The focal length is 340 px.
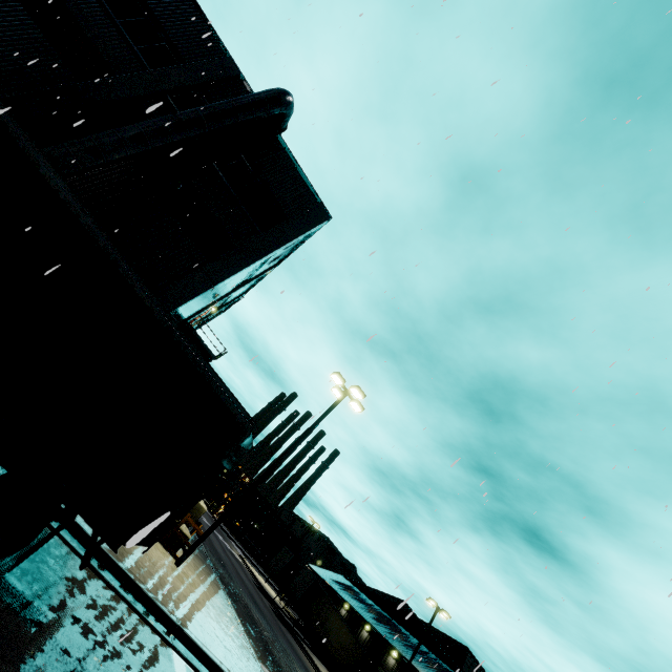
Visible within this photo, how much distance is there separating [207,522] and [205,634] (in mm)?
37892

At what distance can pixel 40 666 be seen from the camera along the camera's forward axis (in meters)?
4.28

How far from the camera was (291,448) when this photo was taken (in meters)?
15.1

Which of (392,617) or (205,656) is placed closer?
(205,656)

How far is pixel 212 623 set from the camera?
35.9 ft

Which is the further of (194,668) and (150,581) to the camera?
(150,581)

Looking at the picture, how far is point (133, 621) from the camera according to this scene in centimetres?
724

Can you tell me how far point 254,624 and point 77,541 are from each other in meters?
16.4

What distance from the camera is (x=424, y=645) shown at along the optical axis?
1442 inches

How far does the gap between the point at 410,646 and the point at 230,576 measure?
2331cm

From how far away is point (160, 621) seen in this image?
8.08 meters

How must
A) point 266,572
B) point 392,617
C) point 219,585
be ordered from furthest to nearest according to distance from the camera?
point 266,572
point 392,617
point 219,585

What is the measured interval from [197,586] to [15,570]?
9.67m

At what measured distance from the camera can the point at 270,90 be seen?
15312 millimetres

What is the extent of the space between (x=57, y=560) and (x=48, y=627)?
74.1 inches

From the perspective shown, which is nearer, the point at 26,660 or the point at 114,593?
the point at 26,660

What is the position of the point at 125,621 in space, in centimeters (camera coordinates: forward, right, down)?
(693, -434, 588)

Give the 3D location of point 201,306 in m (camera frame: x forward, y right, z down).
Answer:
(20.20, -8.11, -1.80)

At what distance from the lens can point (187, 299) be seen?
13.7 metres

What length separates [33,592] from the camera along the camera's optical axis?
5168 mm

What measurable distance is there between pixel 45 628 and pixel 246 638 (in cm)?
1136

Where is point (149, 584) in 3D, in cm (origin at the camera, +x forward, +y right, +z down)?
(867, -481, 641)

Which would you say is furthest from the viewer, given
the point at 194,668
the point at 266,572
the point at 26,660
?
the point at 266,572
